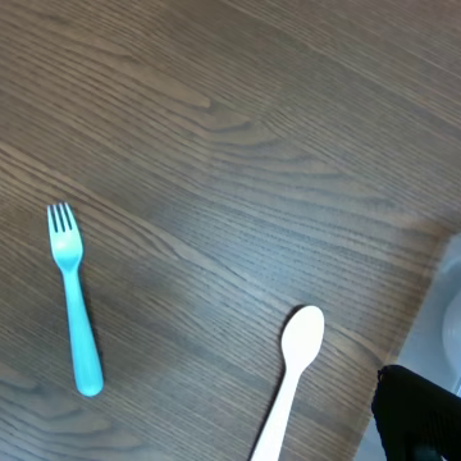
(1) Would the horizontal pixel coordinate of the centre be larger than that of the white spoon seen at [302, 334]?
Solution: No.
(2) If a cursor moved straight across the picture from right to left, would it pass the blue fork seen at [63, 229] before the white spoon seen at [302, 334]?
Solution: No.
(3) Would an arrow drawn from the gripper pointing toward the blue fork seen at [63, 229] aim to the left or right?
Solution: Left.
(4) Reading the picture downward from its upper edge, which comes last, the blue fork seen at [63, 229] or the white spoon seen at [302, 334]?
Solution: The white spoon.
